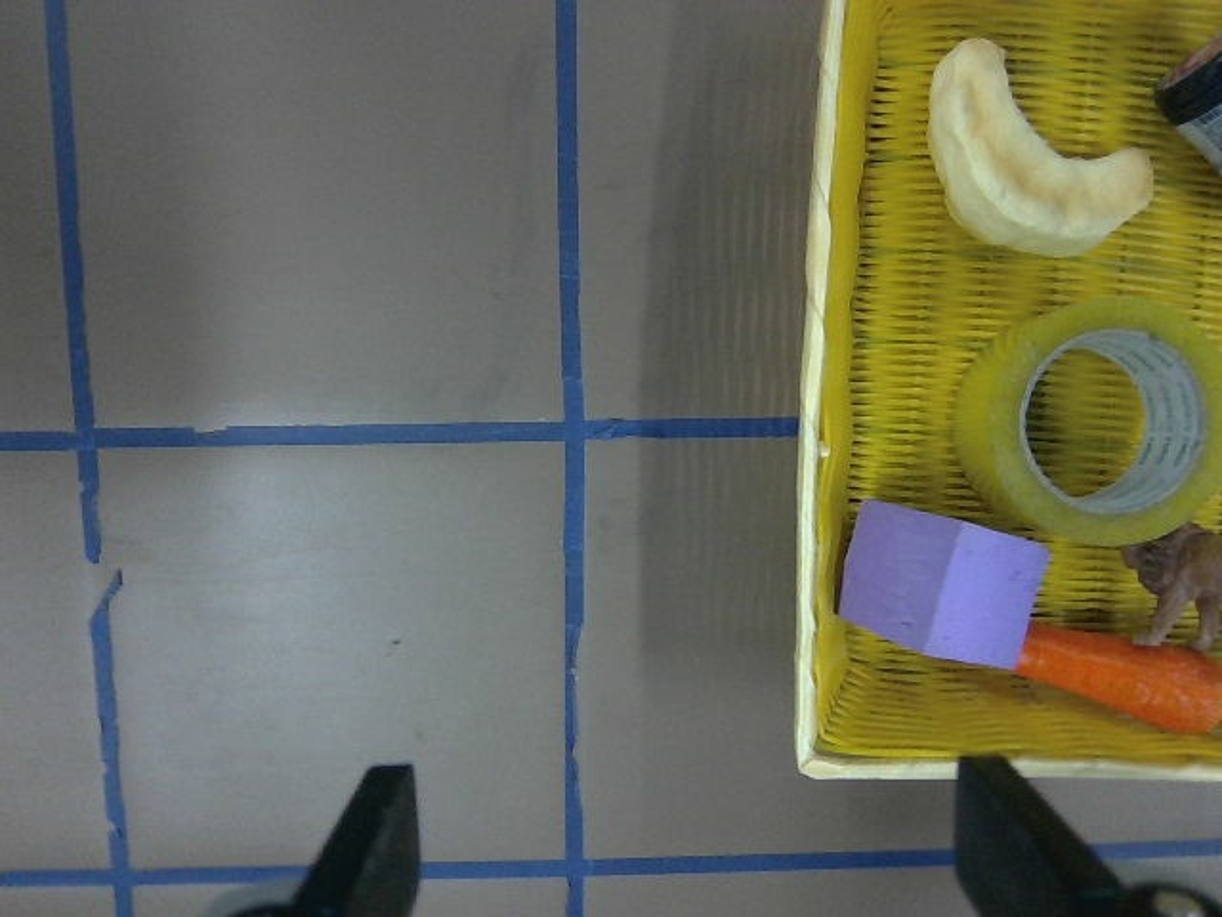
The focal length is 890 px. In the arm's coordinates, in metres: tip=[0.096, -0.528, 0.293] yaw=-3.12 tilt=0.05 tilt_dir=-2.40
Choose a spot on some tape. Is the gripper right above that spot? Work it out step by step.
Tape: pixel (1169, 358)
Spot straight below the gripper: (623, 532)
Error right in the image ≈ 0.244 m
Error up in the image ≈ 0.081 m
Image right, in the arm's axes = (cos(yaw), sin(yaw)) = (cos(-3.12), sin(-3.12)) = (-1.000, -0.022)
Image up, in the arm's axes = (-sin(yaw), cos(yaw)) = (0.022, -1.000)
Move = error right × image right + error up × image up = 0.244 × (-1.000, -0.022) + 0.081 × (0.022, -1.000) = (-0.242, -0.086) m
New position = tip + move = (0.096, -0.528) + (-0.242, -0.086) = (-0.146, -0.614) m
Distance to move = √((-0.242)² + (-0.086)²) = 0.257 m
Lined up (within 0.02 m)? 0.257 ≥ 0.02, so no
